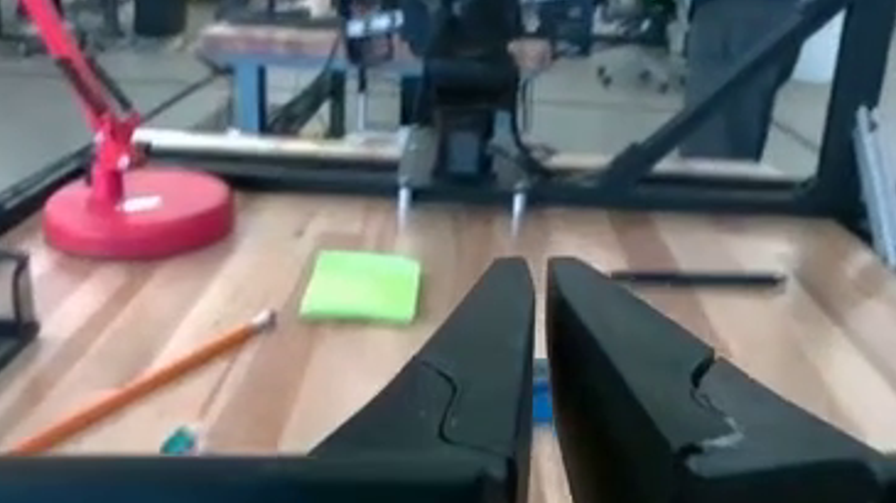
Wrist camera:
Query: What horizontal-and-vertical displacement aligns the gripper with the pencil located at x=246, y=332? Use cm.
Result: left 15.8, then down 21.9
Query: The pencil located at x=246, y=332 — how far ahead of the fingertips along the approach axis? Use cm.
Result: 33.8
